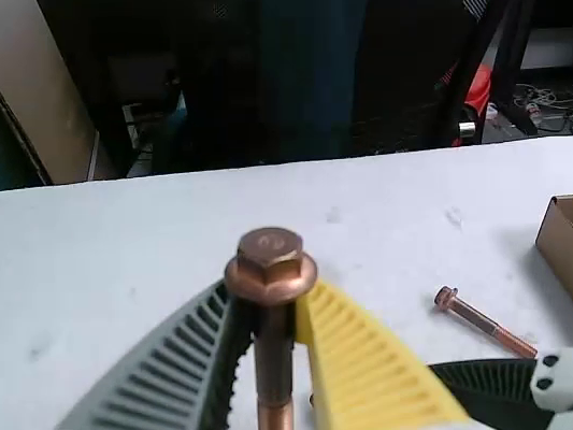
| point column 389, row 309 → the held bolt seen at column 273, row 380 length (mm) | 243 |
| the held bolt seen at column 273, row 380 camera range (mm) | 131 |
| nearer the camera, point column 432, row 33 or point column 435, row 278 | point column 435, row 278 |
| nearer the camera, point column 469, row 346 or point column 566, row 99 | point column 469, row 346 |
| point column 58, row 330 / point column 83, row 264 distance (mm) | 72 |
